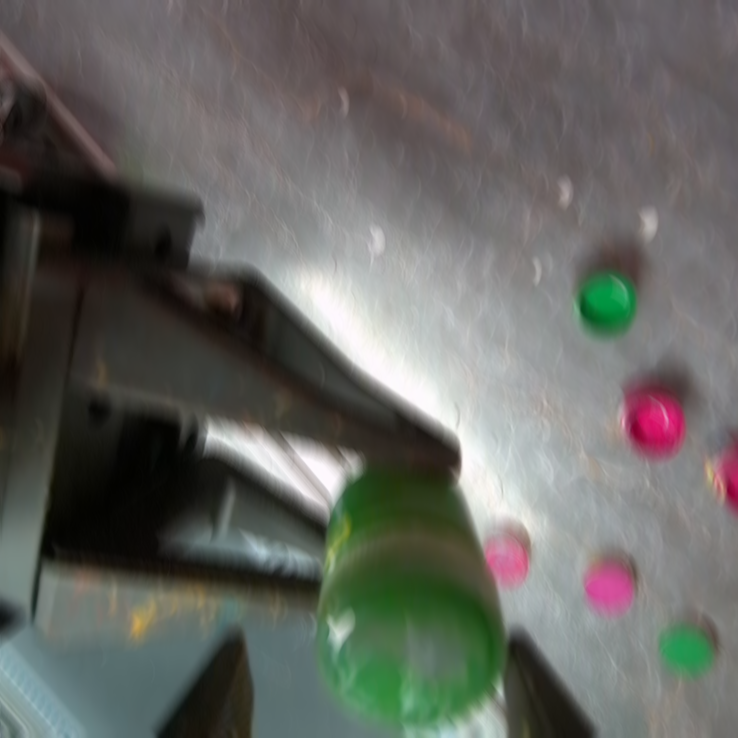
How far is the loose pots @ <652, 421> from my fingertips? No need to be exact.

around 246 mm

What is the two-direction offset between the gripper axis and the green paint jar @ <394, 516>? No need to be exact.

right: 2 mm, up: 24 mm

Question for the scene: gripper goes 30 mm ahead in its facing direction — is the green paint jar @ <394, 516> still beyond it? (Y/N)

N

